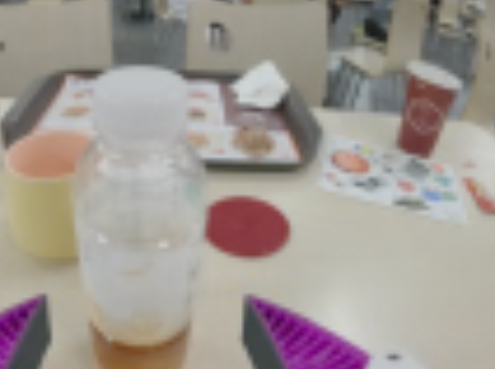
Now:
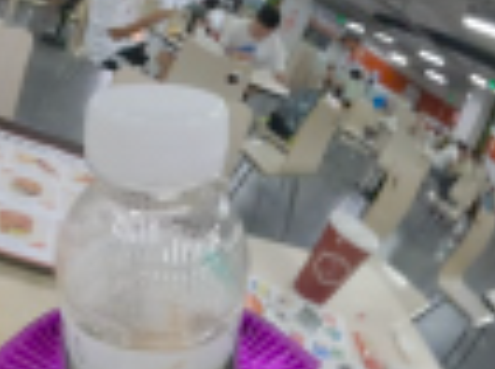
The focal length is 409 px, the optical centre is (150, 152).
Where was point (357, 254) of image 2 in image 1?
[444, 95]
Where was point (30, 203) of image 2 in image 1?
hidden
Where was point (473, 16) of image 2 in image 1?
out of view
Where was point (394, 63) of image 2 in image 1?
out of view
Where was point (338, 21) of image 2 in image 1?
out of view
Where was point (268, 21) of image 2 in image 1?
out of view
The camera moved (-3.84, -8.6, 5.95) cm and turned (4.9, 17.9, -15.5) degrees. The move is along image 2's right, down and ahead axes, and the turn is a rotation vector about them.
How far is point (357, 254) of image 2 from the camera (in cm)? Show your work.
Same point in image 1: (444, 95)
Lens distortion: too large to triangulate
Estimated depth: about 49.4 cm
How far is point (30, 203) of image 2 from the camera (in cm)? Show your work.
Same point in image 1: hidden, so can't triangulate
Estimated depth: about 48.9 cm
